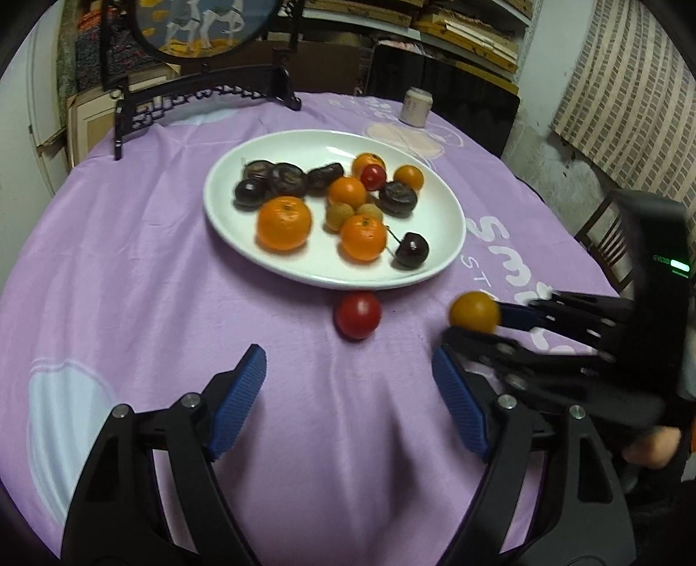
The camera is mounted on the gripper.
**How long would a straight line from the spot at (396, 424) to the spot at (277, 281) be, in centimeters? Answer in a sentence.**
I get 13.2 centimeters.

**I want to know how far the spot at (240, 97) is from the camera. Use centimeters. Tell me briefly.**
Roughly 44.3 centimeters.

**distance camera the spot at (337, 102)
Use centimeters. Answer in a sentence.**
Its depth is about 55.5 centimeters.

